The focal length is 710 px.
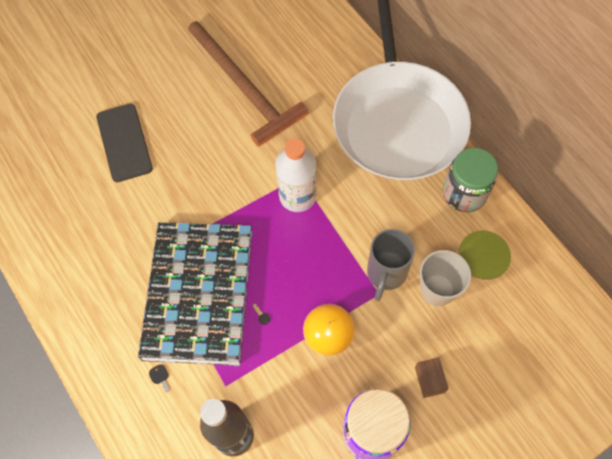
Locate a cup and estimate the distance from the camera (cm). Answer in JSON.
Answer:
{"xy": [443, 277], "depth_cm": 115.9}

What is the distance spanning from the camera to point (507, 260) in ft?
3.836

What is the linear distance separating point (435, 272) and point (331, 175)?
0.823ft

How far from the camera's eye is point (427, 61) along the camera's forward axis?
148.2 cm

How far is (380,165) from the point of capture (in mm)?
1244

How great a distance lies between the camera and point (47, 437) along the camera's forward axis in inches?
66.67

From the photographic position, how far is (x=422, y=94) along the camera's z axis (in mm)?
1301

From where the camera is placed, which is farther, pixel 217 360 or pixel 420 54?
pixel 420 54

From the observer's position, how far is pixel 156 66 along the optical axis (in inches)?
52.74

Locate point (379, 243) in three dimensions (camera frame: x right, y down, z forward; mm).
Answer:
(117, 23, 1132)

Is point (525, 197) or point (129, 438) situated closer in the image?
point (129, 438)

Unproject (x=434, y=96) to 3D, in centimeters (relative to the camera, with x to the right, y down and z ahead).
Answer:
(23.5, -24.4, 129.1)

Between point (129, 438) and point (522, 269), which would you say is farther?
point (522, 269)

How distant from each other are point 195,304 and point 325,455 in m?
0.306

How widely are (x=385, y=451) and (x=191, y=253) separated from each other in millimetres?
448

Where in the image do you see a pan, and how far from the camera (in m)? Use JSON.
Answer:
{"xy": [401, 116], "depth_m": 1.283}

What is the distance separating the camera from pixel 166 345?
3.611ft

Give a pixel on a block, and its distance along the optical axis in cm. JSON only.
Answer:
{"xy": [431, 377], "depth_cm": 106.2}

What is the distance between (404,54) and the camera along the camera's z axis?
1553 millimetres

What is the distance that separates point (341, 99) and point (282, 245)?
0.936ft

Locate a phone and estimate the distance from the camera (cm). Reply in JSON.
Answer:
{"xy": [124, 143], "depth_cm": 126.6}
